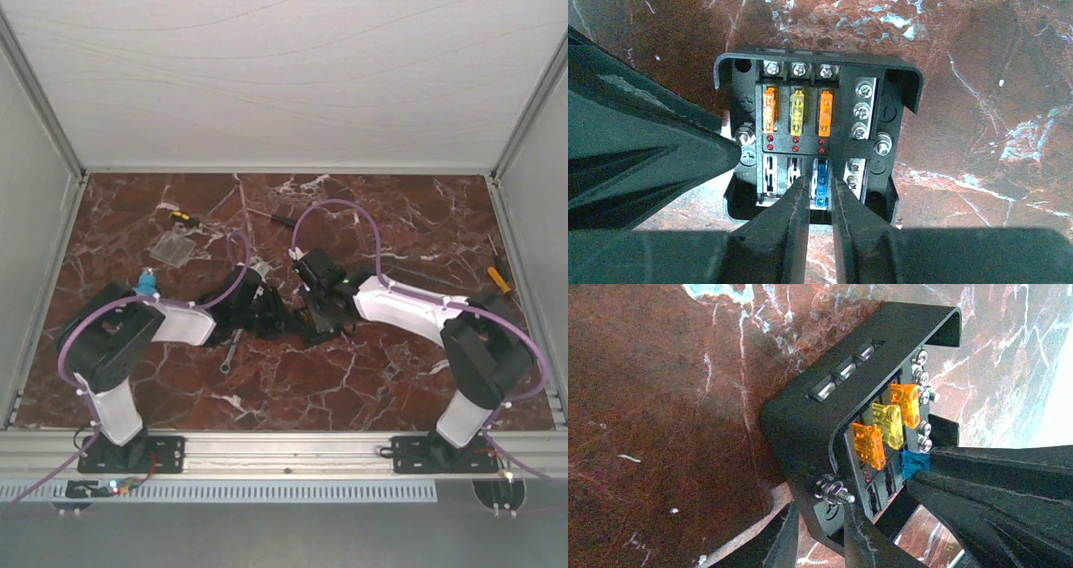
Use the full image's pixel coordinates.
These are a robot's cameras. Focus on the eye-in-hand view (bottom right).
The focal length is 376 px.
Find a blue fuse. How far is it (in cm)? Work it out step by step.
Pixel: (917, 461)
Edges: (900, 464), (930, 464)
Span in pixels = 930 - 900 = 30 px
Real span: about 1.3 cm
Depth = focal length * real span / span in pixels = 376 * 1.3 / 30 = 16.3 cm
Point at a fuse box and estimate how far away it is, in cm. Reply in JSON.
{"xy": [821, 412], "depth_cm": 11.7}
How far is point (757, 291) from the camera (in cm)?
11.2
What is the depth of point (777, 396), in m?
0.129
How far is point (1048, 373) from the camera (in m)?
0.481
